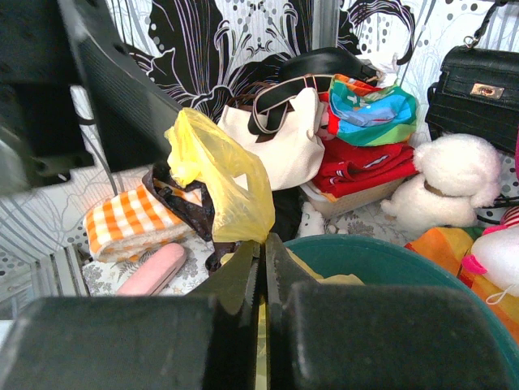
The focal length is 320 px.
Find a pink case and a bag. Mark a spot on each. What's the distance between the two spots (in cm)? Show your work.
Pink case: pixel (160, 267), depth ≈ 61.2 cm
Bag: pixel (474, 97), depth ≈ 49.8 cm
Offset across the image ≈ 61.3 cm
Depth offset = 61.2 - 49.8 = 11.4 cm
Total distance = sqrt(offset across the image^2 + depth offset^2) = sqrt(61.3^2 + 11.4^2) = 62.4 cm
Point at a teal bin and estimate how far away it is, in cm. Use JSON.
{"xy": [379, 262], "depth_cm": 31.2}
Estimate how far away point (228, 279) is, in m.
0.089
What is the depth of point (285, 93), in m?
0.653
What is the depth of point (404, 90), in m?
0.694
